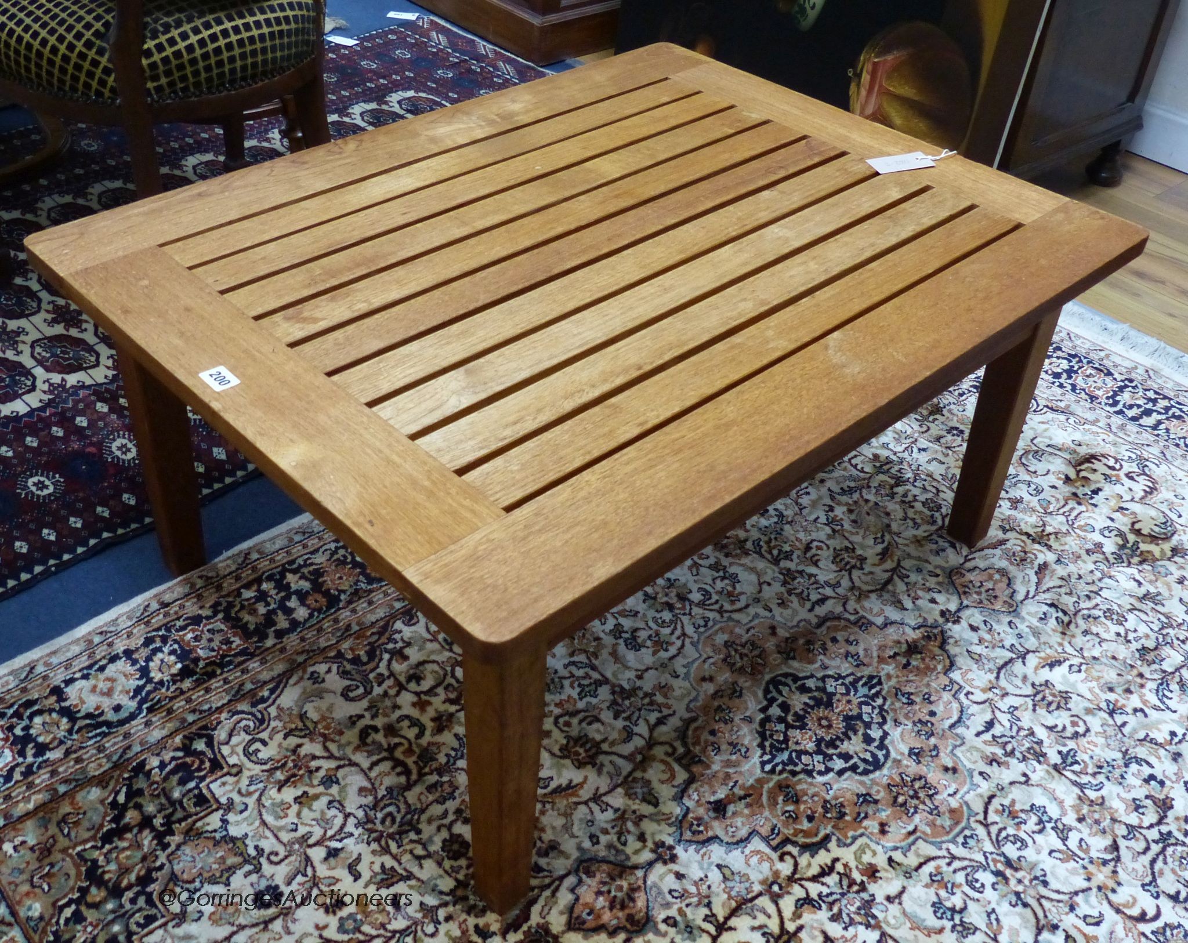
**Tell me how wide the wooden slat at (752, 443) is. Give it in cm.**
About 10.2 centimeters across.

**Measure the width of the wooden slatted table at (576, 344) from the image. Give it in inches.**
40.5 inches wide.

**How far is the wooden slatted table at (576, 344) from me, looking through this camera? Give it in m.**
Estimated at 1.671 meters.

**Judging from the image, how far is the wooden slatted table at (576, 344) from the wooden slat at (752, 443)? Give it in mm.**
approx 217 millimeters

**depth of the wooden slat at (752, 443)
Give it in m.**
1.565 meters from the camera.

